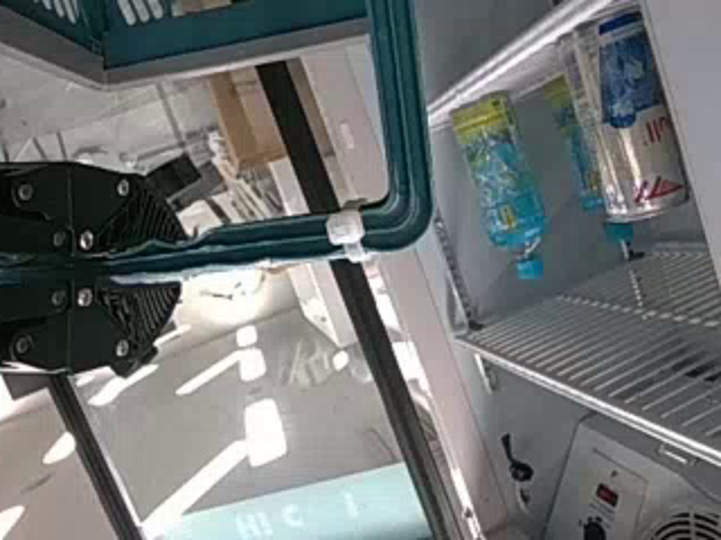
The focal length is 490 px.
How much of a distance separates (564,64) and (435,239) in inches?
14.51

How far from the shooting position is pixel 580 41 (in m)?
0.329

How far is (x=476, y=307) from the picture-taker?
719 mm

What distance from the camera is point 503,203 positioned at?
21.15 inches

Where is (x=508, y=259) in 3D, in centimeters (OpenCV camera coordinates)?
(21.0, -1.4, 70.9)

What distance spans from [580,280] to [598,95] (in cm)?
46.1

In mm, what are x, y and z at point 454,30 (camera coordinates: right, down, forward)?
(127, -328, 669)

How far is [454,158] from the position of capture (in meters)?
0.678

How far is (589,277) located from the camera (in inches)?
29.42

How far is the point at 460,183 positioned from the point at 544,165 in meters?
0.135

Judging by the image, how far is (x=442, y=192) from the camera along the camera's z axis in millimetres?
687

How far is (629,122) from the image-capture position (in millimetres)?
329

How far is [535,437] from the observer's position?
0.783 metres

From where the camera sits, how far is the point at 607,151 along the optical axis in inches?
13.46

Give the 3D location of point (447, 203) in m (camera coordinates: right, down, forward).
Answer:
(0.120, -0.093, 0.688)
